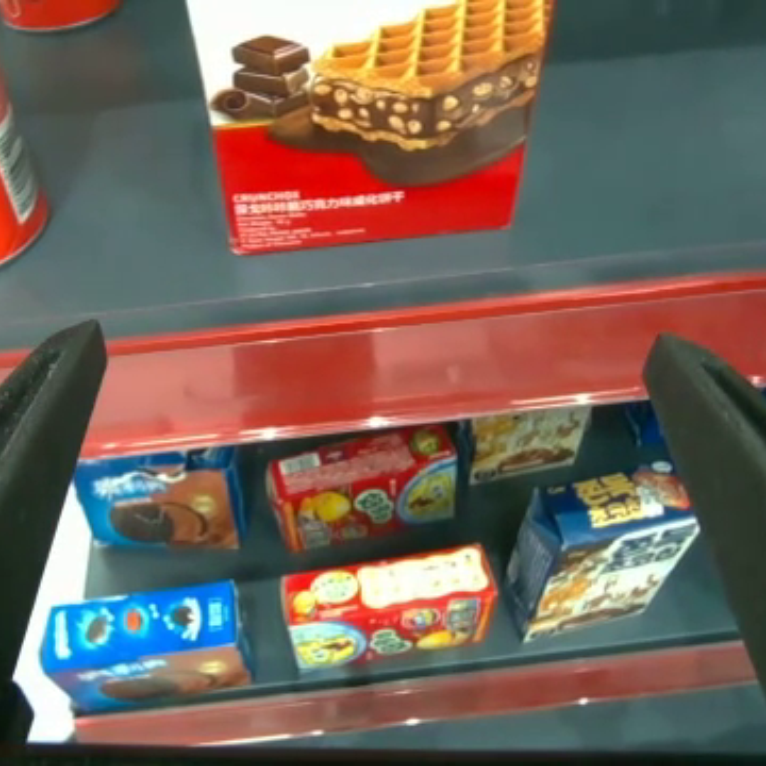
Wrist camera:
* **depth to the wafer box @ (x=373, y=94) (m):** 0.187
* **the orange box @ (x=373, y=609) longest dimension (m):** 0.140
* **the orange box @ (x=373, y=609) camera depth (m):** 0.460
